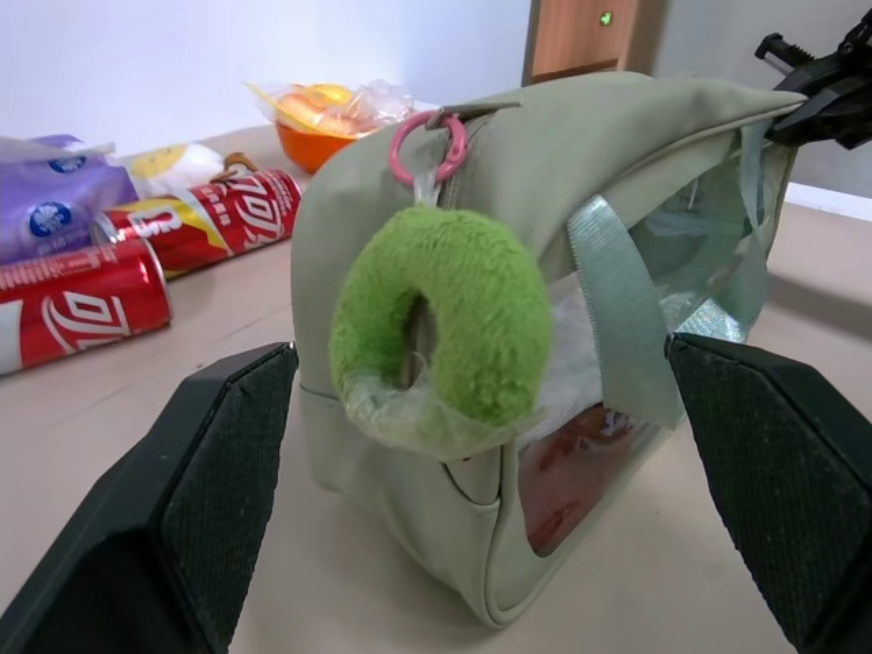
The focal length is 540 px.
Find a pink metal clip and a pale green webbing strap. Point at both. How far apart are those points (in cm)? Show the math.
Pink metal clip: pixel (425, 143), depth ≈ 14.6 cm
Pale green webbing strap: pixel (621, 305), depth ≈ 15.4 cm
Offset in the image plane ≈ 7.1 cm
Depth offset = 15.4 - 14.6 = 0.8 cm
Distance = √(offset in the image plane² + depth offset²) = √(7.1² + 0.8²) = 7.1 cm
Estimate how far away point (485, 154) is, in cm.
14.1
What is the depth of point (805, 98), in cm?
23.4
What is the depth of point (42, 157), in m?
0.335
